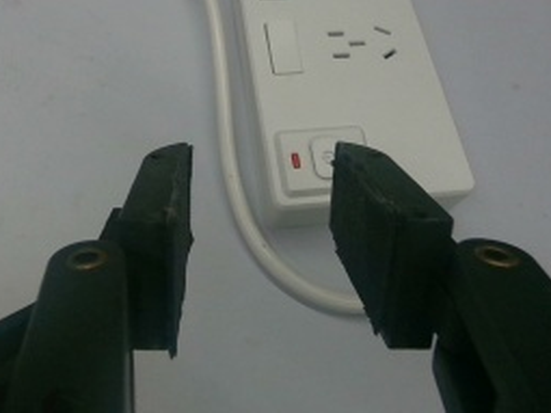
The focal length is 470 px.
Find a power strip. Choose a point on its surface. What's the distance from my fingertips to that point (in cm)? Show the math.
Where the fingertips would meet: at (256, 180), depth ≈ 11.2 cm
Power strip: at (342, 83), depth ≈ 20.9 cm
Forward = object depth − fingertip depth = 20.9 − 11.2 = 9.7 cm
Right of the fingertips ≈ 4.6 cm
Down from the fingertips ≈ -3.8 cm
Total distance = √(forward² + right² + down²) = √(9.7² + 4.6² + (-3.8)²) = 11.4 cm
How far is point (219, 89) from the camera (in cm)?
22.0
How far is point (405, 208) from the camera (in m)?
0.076
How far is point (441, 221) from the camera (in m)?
0.072
